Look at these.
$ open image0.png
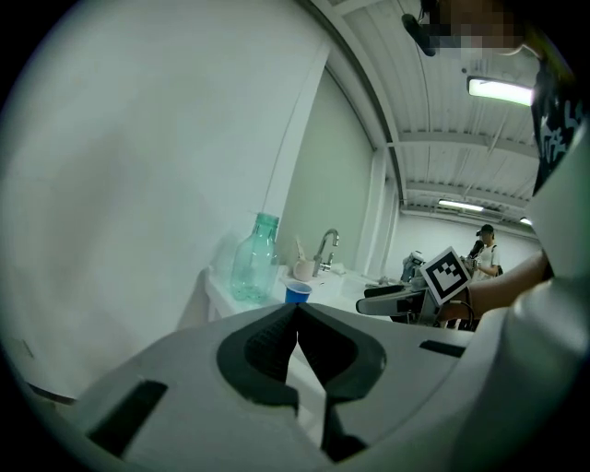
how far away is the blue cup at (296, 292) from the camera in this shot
Approx. 33.3 centimeters.

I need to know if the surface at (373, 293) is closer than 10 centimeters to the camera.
No.

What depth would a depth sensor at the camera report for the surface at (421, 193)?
Approx. 284.8 centimeters.

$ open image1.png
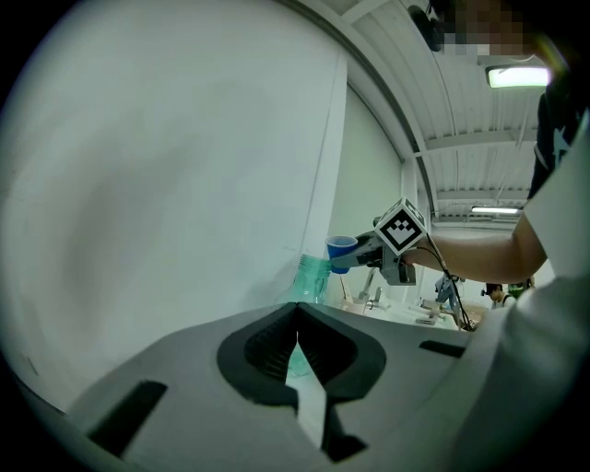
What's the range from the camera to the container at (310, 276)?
Approx. 24.4 centimeters.

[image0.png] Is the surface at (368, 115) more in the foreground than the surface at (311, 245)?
No.

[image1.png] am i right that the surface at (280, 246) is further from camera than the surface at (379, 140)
No.

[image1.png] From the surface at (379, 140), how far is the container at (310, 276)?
Approx. 158.6 centimeters.

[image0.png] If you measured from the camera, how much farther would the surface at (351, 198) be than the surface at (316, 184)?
Approx. 47.6 centimeters.

